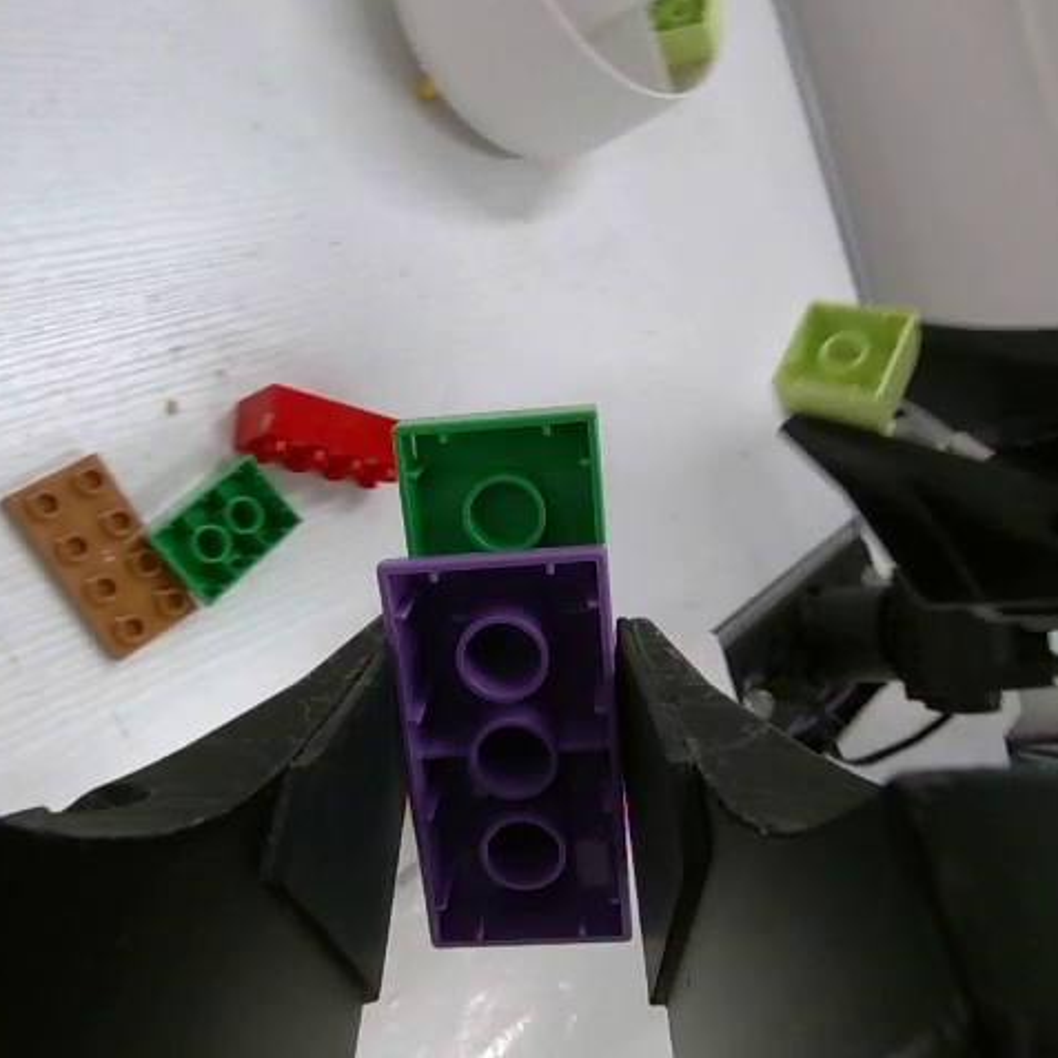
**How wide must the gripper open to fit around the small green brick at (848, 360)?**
Looks like 3.6 cm.

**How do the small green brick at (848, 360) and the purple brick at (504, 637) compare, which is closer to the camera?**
Pretty sure it's the purple brick.

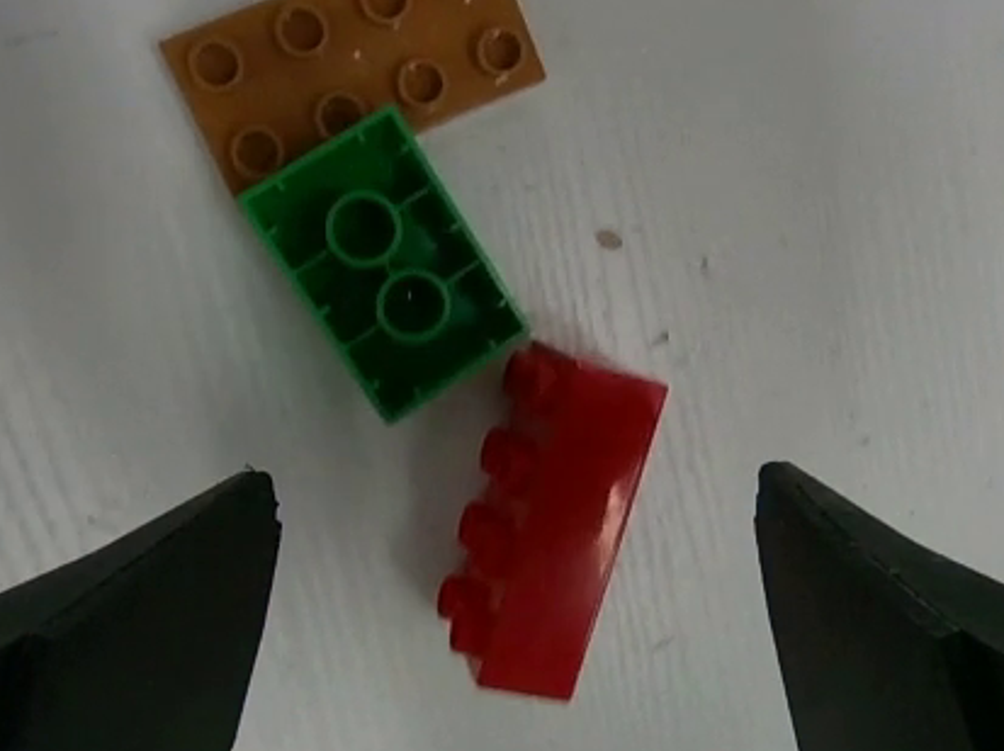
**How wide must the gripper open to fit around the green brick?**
Looks like 3.1 cm.

